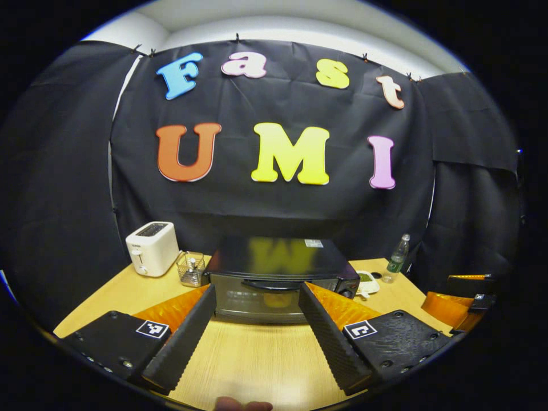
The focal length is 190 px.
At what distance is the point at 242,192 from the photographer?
720mm

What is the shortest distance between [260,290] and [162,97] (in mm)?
977

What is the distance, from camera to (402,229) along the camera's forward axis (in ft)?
2.507

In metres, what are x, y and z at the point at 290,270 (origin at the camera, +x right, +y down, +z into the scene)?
(0.032, 0.137, 0.320)

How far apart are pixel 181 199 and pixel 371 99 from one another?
3.556ft

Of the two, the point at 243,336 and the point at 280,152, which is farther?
the point at 280,152

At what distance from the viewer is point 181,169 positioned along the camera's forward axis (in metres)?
0.685

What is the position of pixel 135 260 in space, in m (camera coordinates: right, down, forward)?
(-0.429, 0.191, 0.421)

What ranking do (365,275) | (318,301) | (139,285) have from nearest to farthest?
(318,301) < (139,285) < (365,275)

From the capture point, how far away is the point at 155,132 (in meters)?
0.643

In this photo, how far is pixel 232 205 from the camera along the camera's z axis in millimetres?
722

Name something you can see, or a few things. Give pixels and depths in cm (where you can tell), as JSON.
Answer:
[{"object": "white toaster", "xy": [151, 248], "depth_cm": 43.5}, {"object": "small wire basket", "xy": [190, 268]}]

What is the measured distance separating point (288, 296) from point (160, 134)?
0.851m

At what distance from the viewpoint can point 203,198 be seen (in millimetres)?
709

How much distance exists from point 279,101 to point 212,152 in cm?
38.5

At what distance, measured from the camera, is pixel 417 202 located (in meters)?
0.719

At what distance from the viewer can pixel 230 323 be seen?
0.329m

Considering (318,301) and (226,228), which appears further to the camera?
(226,228)
